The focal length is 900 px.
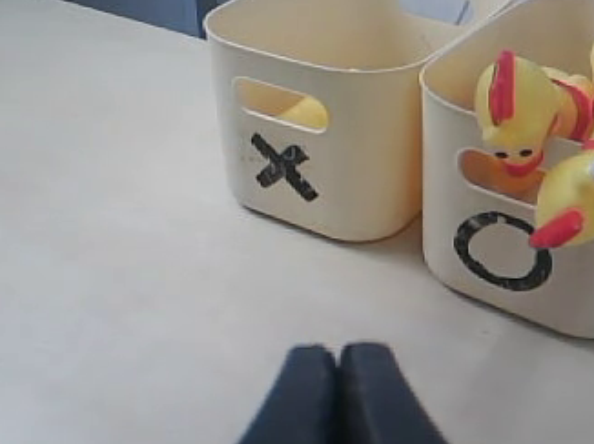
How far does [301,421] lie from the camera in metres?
0.10

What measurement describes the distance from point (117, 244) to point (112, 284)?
0.157 ft

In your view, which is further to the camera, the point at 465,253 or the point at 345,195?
the point at 345,195

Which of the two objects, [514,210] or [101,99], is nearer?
[514,210]

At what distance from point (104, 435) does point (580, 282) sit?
11.36 inches

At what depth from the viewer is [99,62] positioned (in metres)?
0.95

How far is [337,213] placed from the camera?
641 mm

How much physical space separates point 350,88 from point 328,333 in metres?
0.16

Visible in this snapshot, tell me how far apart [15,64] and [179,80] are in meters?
0.18

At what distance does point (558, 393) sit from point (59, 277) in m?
0.34

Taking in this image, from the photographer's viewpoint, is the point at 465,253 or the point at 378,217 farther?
the point at 378,217

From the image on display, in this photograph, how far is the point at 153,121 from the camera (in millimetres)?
834

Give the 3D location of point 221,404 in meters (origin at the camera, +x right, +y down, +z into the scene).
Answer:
(-0.043, 0.105, 0.529)

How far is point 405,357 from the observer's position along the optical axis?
0.56 metres

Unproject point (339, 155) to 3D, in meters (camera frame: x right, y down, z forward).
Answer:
(0.029, -0.045, 0.609)

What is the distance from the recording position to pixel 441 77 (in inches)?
22.90

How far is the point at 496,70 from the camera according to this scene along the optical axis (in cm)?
40.3

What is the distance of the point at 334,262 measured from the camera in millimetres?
641

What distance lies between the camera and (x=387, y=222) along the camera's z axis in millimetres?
649

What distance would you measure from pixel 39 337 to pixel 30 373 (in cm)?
3.3

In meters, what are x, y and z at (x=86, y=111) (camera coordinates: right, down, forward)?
(-0.198, -0.104, 0.852)

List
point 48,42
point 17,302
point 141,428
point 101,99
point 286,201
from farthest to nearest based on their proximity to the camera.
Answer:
point 48,42
point 101,99
point 286,201
point 17,302
point 141,428

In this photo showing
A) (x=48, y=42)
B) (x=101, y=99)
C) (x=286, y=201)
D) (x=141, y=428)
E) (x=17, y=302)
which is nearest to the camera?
(x=141, y=428)
